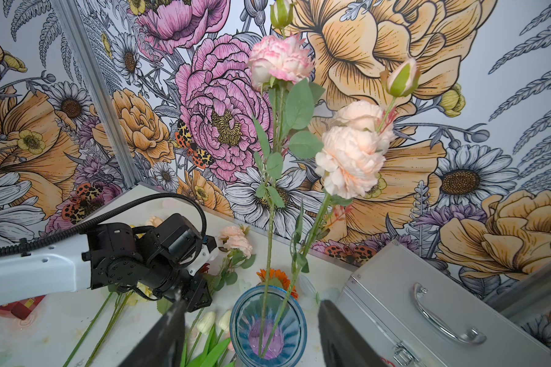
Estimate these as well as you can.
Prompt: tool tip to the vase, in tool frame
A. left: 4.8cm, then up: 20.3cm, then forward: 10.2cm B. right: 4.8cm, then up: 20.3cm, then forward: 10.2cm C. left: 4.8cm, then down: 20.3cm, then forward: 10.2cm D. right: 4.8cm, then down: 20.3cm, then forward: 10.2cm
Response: D

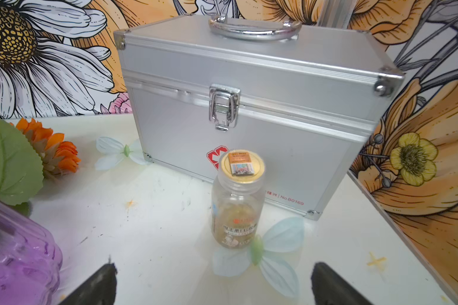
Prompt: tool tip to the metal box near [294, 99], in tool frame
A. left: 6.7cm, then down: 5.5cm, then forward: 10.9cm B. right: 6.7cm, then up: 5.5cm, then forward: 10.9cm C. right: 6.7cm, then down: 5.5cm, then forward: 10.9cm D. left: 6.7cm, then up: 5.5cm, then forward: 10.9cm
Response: B

